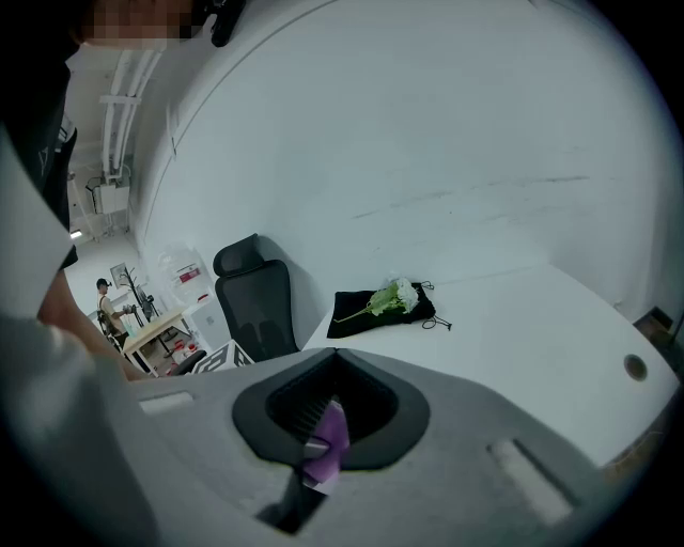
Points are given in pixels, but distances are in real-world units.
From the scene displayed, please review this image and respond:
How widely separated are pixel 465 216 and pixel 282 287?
2.469 feet

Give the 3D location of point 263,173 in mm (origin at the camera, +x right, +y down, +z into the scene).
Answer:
(-333, -431, 606)

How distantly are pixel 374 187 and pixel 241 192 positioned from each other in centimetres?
64.5

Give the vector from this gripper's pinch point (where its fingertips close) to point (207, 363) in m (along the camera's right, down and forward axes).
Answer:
(-0.141, 0.051, 0.030)

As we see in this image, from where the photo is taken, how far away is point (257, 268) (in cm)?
71.7

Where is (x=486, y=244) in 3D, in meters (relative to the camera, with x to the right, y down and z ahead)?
(0.496, -0.093, 0.428)

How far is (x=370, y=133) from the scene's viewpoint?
16.77 inches

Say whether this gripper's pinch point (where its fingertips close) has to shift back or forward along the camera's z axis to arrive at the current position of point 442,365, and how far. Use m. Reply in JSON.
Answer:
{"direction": "forward", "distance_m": 0.153}

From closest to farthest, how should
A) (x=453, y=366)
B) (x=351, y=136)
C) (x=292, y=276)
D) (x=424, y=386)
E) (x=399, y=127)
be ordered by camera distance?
1. (x=424, y=386)
2. (x=453, y=366)
3. (x=399, y=127)
4. (x=351, y=136)
5. (x=292, y=276)

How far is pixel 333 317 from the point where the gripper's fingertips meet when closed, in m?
0.458

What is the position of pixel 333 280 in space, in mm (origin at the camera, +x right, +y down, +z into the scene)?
(-23, 37, 686)

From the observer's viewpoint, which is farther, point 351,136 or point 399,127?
point 351,136

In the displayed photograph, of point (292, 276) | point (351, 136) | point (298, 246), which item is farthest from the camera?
point (292, 276)

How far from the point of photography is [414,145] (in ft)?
1.314

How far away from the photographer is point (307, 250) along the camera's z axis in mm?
679

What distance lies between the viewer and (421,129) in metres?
0.370

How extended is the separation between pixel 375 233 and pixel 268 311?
61.0cm

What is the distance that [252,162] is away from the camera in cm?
60.2

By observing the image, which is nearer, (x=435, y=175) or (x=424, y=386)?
(x=424, y=386)

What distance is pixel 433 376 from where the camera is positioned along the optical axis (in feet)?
0.209

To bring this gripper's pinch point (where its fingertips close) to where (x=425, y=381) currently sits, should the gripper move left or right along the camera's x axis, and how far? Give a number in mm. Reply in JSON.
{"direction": "right", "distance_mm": 47}

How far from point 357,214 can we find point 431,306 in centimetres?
38.0

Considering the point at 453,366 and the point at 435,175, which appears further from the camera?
the point at 435,175

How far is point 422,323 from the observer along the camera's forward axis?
1.295ft

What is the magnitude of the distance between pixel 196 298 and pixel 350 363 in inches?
57.90

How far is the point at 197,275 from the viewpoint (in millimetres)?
1046

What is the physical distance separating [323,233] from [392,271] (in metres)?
0.306
